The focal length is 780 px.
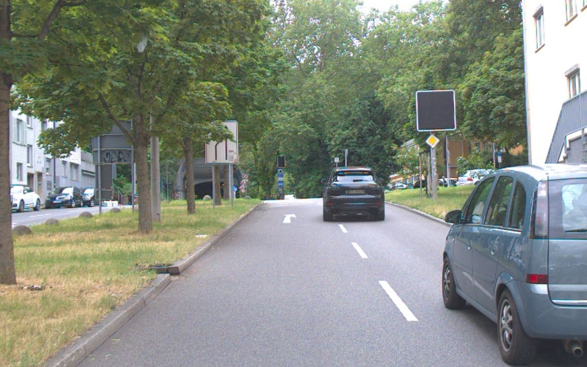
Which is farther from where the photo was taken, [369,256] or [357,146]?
[357,146]

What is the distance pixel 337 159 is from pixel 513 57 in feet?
131

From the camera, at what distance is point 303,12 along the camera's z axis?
71069 mm

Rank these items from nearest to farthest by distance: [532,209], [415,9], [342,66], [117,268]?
[532,209], [117,268], [415,9], [342,66]

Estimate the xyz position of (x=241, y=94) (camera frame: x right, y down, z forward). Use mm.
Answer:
(-1811, -2947, 27092)

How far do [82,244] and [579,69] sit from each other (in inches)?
593

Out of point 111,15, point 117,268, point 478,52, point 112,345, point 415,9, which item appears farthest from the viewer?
point 415,9

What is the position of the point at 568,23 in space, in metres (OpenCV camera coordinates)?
(8.51, -4.70, 23.52)

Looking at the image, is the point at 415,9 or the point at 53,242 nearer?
the point at 53,242

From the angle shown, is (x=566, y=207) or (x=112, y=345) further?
(x=112, y=345)

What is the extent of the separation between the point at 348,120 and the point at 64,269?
59.9 m

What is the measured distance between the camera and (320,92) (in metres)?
68.8

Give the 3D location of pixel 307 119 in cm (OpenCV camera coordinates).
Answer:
(142, -597, 7578)

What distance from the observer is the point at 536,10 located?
27285mm

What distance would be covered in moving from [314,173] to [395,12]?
17.5m

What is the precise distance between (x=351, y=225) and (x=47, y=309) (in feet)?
49.4

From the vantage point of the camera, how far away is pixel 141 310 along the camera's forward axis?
8.75m

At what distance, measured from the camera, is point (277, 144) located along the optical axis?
79.7 meters

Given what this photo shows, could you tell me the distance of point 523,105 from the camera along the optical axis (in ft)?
96.9

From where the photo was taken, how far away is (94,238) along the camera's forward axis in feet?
56.9

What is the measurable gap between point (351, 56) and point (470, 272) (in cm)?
6871

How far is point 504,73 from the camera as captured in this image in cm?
2983

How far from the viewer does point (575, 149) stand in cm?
1920
